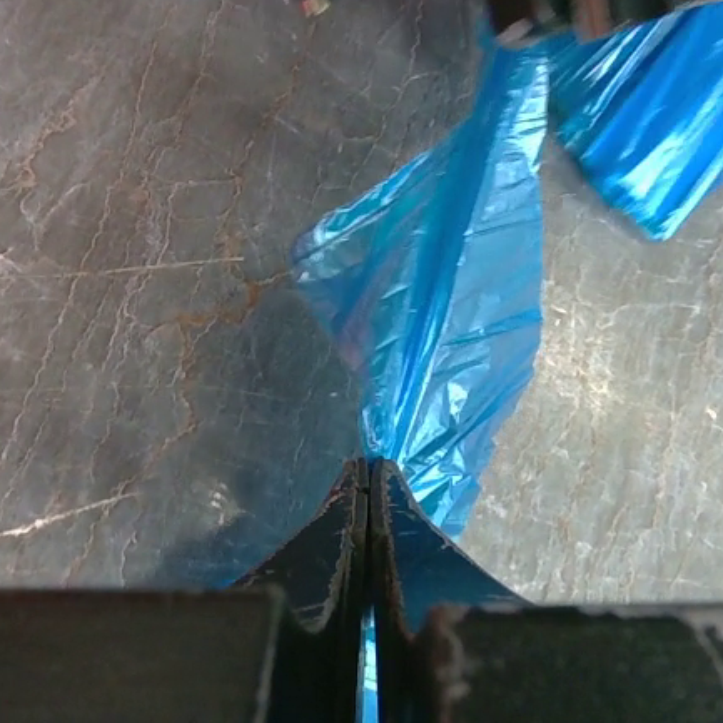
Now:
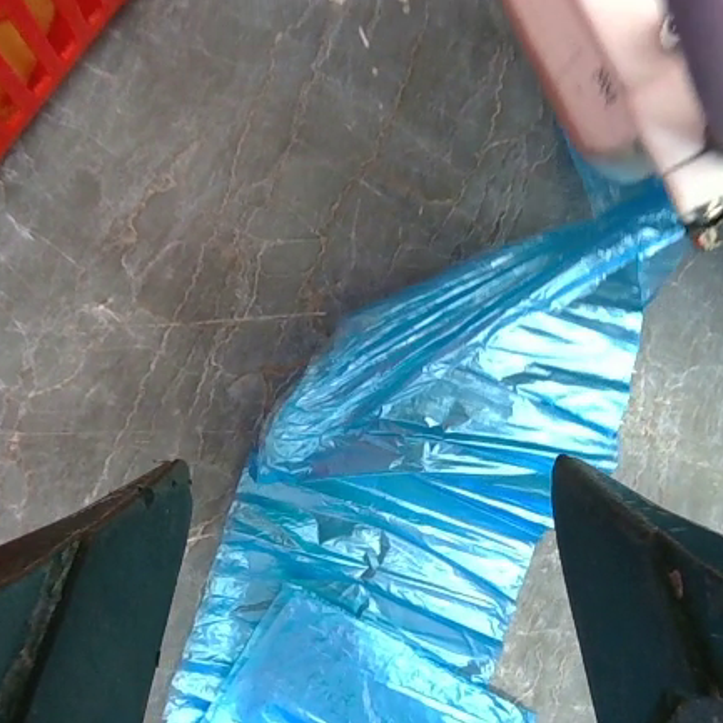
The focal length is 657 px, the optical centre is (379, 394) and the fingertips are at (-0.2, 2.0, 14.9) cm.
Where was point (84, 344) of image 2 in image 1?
out of view
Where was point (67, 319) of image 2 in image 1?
out of view
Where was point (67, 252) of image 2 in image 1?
out of view
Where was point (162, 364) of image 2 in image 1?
[71, 317]
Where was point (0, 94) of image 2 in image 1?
out of view
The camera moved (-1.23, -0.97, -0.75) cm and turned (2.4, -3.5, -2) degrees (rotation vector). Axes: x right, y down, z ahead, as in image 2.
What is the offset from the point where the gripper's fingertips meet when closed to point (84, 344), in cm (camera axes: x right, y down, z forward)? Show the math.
Match in image 1: out of view, so can't triangulate
Estimated depth ≈ 23.4 cm
Right of the camera = (x − centre x) × depth ÷ focal length = (84 − 379) × 23.4 ÷ 657 = -10.5 cm
Down from the camera = (y − centre y) × depth ÷ focal length = (344 − 394) × 23.4 ÷ 657 = -1.8 cm
Offset = (right, down, depth) − fingertips = (-10.5, -1.8, 23.4) − (-0.2, 2.0, 14.9) = (-10.3, -3.8, 8.5) cm
Between the fingers? no
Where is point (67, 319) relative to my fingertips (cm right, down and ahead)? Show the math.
Match in image 1: out of view, so can't triangulate
Estimated depth ≈ 23.4 cm
Right of the camera = (x − centre x) × depth ÷ focal length = (67 − 379) × 23.4 ÷ 657 = -11.1 cm
Down from the camera = (y − centre y) × depth ÷ focal length = (319 − 394) × 23.4 ÷ 657 = -2.7 cm
Offset = (right, down, depth) − fingertips = (-11.1, -2.7, 23.4) − (-0.2, 2.0, 14.9) = (-10.9, -4.7, 8.5) cm
Between the fingers? no
